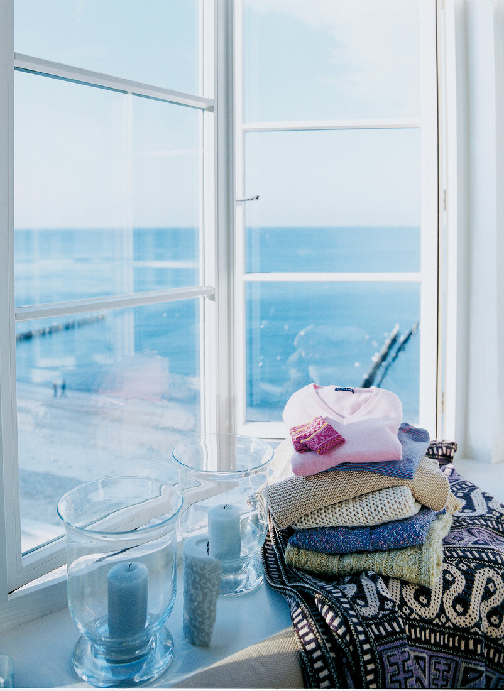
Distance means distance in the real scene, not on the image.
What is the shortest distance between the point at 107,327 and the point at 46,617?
1.99 ft

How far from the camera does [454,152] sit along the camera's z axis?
167 centimetres

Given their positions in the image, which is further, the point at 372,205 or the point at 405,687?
the point at 372,205

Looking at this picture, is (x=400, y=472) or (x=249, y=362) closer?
(x=400, y=472)

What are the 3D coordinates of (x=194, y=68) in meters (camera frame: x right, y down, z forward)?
(-0.15, -0.75, 1.57)

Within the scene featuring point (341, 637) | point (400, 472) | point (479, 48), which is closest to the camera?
point (341, 637)

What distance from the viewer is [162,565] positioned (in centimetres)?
98

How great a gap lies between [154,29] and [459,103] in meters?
0.87

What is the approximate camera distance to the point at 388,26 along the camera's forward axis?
5.55 feet

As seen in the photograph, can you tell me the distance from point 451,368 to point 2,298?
125 centimetres

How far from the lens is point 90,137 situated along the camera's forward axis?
127cm

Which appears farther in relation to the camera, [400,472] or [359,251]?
[359,251]

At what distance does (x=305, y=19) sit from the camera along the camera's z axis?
66.3 inches

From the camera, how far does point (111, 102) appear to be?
51.9 inches

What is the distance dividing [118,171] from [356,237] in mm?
745

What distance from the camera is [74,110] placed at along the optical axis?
123 cm

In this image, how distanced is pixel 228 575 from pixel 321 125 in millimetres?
1240

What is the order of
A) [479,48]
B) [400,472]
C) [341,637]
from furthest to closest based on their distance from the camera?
[479,48] > [400,472] > [341,637]

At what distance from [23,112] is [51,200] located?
170mm

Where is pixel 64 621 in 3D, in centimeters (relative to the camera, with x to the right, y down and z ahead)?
(-35, 52, 109)

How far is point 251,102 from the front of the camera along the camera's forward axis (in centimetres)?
170

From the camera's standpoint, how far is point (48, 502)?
1.19 m

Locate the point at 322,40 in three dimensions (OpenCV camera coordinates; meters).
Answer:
(0.21, -0.89, 1.69)
